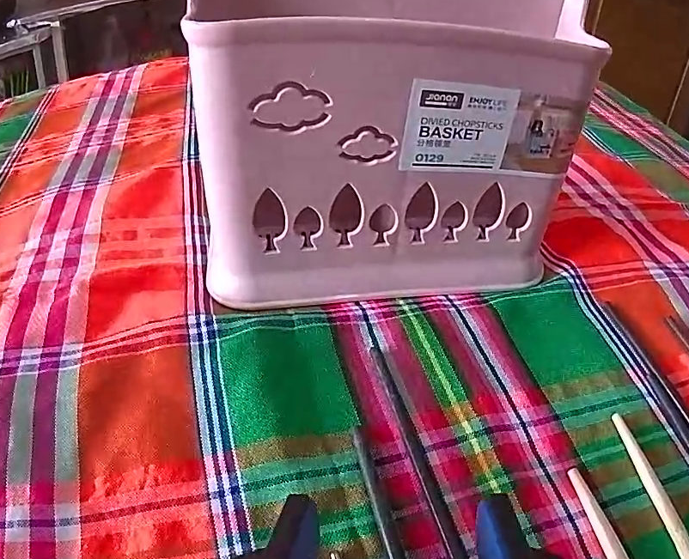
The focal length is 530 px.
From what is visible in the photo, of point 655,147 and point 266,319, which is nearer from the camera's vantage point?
point 266,319

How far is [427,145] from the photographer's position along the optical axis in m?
0.178

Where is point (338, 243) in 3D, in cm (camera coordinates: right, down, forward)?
(-0.2, -1.4, 20.2)

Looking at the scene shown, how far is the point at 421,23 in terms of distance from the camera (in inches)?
5.84

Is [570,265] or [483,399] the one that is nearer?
[483,399]

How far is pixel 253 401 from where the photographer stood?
167 mm

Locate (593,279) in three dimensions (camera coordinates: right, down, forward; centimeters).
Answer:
(11.5, -0.3, 22.8)

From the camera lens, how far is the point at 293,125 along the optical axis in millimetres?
167

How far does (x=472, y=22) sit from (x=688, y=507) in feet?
0.652

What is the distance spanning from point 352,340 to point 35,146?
302 mm

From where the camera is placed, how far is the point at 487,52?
0.515ft

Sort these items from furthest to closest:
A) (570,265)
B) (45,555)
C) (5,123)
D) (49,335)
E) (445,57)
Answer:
(5,123) → (570,265) → (49,335) → (445,57) → (45,555)

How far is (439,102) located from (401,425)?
10.7cm

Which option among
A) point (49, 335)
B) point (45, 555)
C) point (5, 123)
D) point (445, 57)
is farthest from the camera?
point (5, 123)

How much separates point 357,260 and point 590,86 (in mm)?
111

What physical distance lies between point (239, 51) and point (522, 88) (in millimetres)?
93

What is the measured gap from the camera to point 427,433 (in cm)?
16.1

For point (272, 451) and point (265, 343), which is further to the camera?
point (265, 343)

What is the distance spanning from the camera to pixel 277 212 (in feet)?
0.621

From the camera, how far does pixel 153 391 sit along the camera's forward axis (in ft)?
0.552

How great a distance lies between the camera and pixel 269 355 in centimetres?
18.3

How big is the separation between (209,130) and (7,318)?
11.9cm

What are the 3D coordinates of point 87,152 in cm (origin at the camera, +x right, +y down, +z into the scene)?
(-17.2, -9.1, 31.8)
